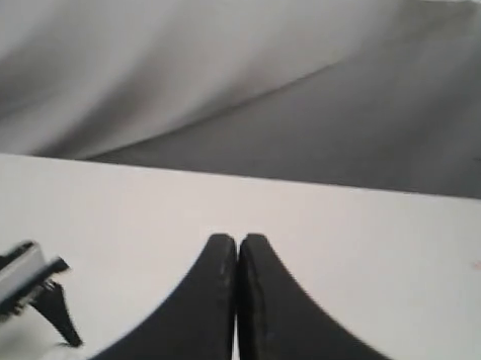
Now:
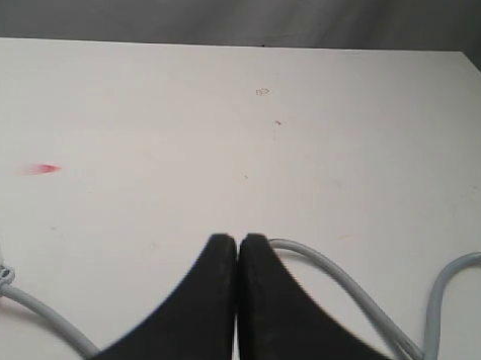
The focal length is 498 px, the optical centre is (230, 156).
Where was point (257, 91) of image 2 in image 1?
[476, 267]
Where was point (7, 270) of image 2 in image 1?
out of view
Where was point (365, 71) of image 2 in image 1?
out of view
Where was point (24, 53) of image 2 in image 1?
[263, 198]
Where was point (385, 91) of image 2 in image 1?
out of view
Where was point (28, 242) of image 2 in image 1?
out of view
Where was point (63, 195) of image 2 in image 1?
out of view
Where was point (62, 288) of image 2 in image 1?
out of view
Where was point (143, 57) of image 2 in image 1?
[362, 209]
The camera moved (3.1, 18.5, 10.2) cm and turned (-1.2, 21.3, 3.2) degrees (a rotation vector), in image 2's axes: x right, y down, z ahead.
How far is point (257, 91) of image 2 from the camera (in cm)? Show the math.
In image 1: (476, 267)
Lens distortion: small
With the camera's turn undone = (476, 267) rotated by (1.2, -21.3, -3.2) degrees = (278, 238)
Parallax in y = 238 − 91 = 147 px
Pixels from centre = 238 − 156 = 82 px
Depth = (focal length × move down − pixels from centre × move ahead) / parallax = (498 × 18.5 − 82 × 10.2) / 147 = (9213 − 836.4) / 147 = 8376.6 / 147 = 57.0 cm
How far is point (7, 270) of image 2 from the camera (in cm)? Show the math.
In image 1: out of view, so can't triangulate
Estimated depth ≈ 32.8 cm
